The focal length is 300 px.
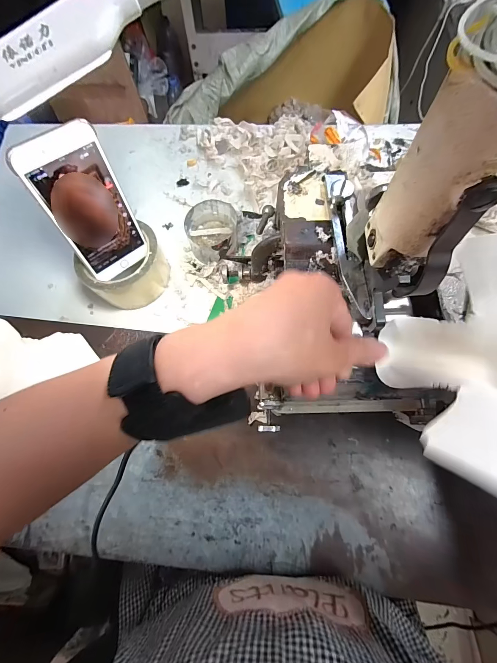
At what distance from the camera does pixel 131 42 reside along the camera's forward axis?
49.98 inches

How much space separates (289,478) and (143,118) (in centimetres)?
160.3

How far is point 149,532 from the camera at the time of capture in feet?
1.08

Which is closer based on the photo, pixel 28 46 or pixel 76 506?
pixel 28 46

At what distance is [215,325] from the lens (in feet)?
0.54

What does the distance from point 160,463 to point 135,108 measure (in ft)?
5.05

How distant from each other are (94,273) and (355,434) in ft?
1.19

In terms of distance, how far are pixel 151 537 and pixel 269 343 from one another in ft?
0.99

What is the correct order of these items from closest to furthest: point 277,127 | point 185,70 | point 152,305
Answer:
point 152,305 → point 277,127 → point 185,70

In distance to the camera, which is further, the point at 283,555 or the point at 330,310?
the point at 283,555

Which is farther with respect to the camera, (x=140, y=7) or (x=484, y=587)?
(x=484, y=587)

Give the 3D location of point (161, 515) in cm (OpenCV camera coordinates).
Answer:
(-9.6, 20.4, 33.5)

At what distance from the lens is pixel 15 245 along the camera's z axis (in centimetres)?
49.9

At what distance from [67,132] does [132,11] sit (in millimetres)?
175

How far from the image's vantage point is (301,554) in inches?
12.69

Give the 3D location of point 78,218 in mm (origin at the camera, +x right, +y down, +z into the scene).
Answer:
(-175, -116, 311)

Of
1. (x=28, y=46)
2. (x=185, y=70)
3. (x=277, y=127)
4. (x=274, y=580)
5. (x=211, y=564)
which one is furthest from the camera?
(x=185, y=70)

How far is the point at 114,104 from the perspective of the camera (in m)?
1.33

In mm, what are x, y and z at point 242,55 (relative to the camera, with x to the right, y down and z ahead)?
(-14, -659, 720)

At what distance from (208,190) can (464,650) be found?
1.37 meters

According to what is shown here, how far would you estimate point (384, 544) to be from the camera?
1.055 feet

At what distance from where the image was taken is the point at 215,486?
1.123ft

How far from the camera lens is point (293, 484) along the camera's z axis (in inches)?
13.50
